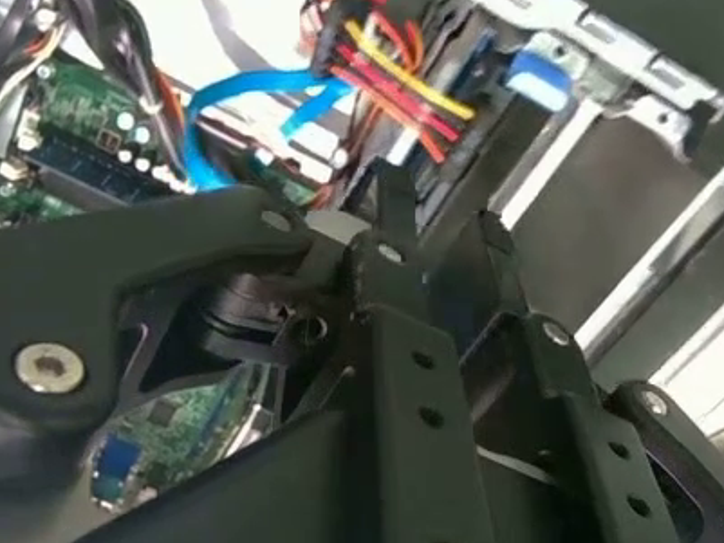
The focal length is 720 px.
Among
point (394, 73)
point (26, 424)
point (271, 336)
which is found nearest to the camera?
point (26, 424)

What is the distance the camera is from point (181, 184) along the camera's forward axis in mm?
348

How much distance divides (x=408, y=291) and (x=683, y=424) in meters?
0.048

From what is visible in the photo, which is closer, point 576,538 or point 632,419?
point 576,538

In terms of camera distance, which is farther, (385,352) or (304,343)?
(304,343)

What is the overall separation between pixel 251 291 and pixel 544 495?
5.0 centimetres

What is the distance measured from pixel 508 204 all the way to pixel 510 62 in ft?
0.141

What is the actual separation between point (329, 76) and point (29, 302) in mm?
164

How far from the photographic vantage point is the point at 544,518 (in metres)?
0.085

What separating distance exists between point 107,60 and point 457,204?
14.8cm

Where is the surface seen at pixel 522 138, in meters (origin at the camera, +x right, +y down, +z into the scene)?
(0.047, -0.039, 0.209)

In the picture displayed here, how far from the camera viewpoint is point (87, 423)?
0.217ft

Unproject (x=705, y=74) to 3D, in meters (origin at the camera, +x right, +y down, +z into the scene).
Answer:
(0.086, -0.049, 0.175)

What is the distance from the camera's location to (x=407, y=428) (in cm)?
7.7

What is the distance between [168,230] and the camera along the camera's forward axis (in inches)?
3.79

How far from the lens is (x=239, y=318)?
0.106 metres

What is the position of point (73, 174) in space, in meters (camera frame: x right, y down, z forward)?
(-0.137, -0.046, 0.342)

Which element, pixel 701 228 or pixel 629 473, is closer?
pixel 629 473

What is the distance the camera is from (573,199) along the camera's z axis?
0.327m

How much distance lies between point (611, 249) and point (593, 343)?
0.193ft

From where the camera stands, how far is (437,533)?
2.59 inches

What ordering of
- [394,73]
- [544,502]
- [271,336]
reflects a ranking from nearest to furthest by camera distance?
[544,502], [271,336], [394,73]

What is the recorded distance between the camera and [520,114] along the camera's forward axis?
0.671 ft
